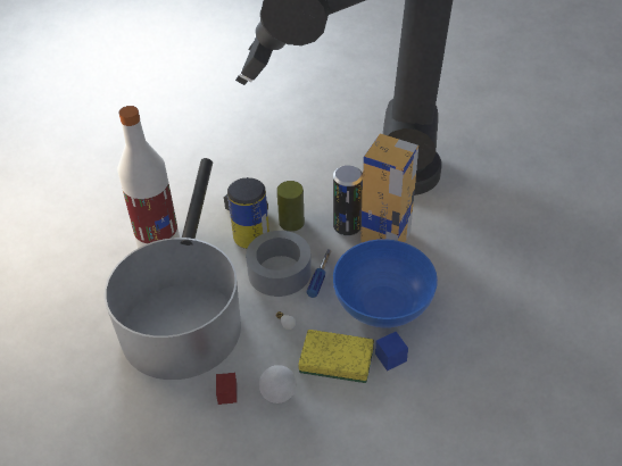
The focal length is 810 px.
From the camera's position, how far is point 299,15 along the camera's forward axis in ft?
4.07

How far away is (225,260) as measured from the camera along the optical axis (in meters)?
1.32

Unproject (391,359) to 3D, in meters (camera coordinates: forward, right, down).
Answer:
(1.267, 0.127, 0.200)

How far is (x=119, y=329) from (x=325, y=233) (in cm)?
43.1

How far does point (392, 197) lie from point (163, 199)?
0.39 meters

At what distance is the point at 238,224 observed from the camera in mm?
1428

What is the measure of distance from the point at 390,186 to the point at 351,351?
10.99 inches

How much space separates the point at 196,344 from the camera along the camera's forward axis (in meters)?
1.23

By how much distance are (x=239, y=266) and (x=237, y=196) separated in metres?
0.13

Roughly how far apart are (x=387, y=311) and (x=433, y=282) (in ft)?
0.31

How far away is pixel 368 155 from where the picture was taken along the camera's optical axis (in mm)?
1321

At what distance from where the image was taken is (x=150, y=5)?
2.05 metres

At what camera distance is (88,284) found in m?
1.43

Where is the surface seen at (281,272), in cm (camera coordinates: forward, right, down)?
(137.0, -4.9, 6.6)

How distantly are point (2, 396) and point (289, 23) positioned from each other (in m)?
0.72

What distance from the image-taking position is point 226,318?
49.32 inches

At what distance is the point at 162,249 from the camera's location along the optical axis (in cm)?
134.7

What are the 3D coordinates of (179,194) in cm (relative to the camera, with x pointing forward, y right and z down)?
(157.5, -25.2, -7.3)
